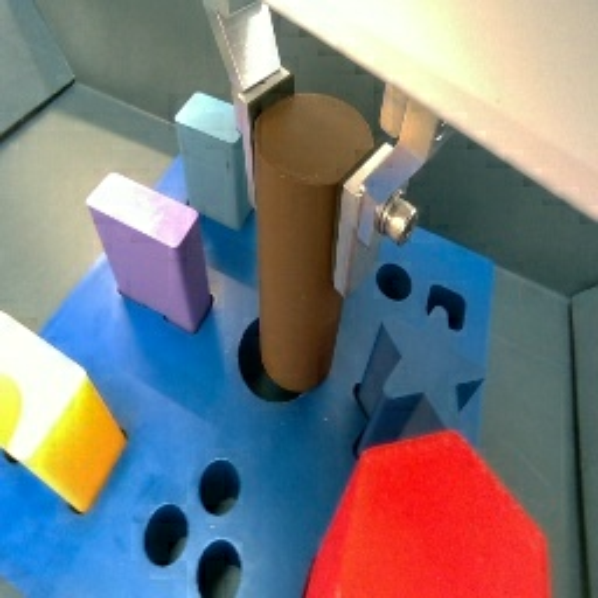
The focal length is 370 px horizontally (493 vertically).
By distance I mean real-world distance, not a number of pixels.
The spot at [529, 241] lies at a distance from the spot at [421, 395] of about 21.2 cm.
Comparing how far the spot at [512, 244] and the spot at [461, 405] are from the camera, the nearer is the spot at [461, 405].
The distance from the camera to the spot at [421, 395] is 13.9 cm.
